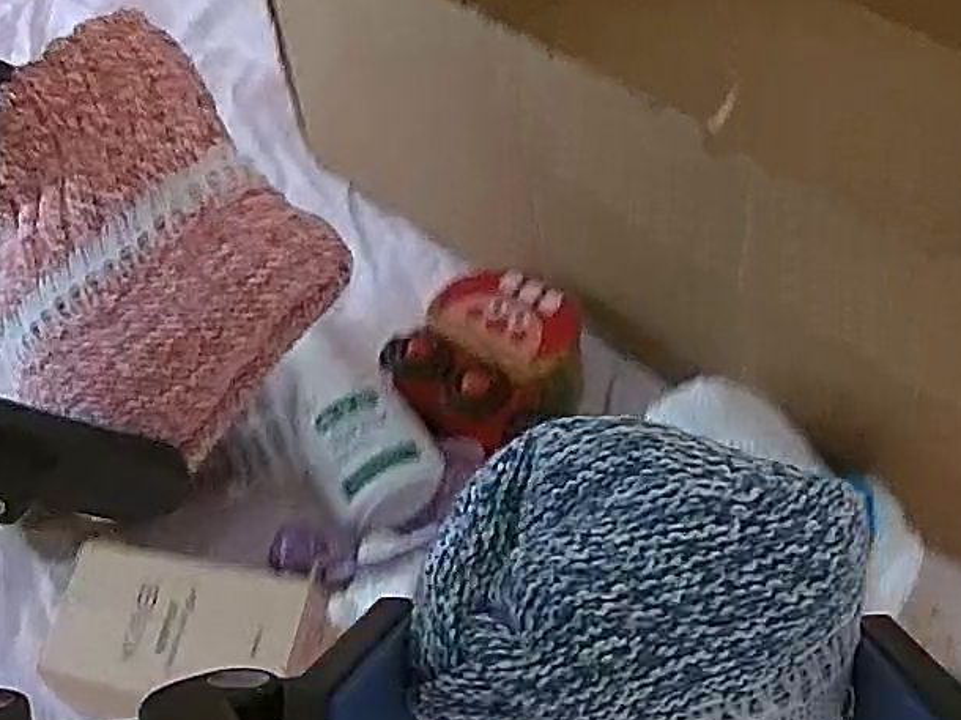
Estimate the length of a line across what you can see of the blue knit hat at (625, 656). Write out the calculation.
Actual size ~ 5.0 cm
Edge pixels: (408, 614), (850, 701)
Size in pixels = sqrt((850 - 408)**2 + (701 - 614)**2) = 450 px
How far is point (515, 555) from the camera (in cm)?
12.6
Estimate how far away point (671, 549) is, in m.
0.123
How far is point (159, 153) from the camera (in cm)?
18.9
